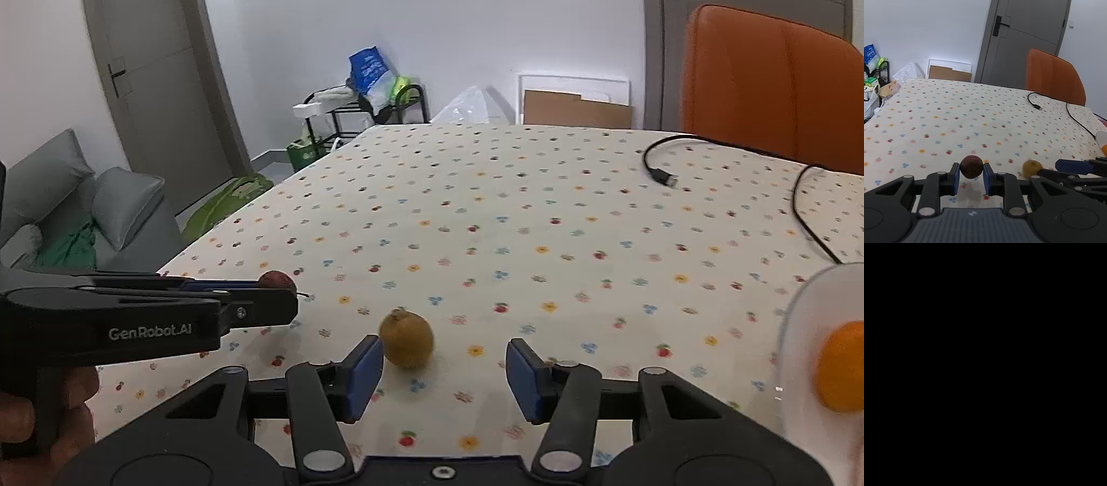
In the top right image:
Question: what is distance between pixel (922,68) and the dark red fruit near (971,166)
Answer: About 166.2 cm

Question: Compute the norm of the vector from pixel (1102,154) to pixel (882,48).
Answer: About 193.9 cm

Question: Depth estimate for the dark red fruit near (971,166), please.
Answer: About 14.0 cm

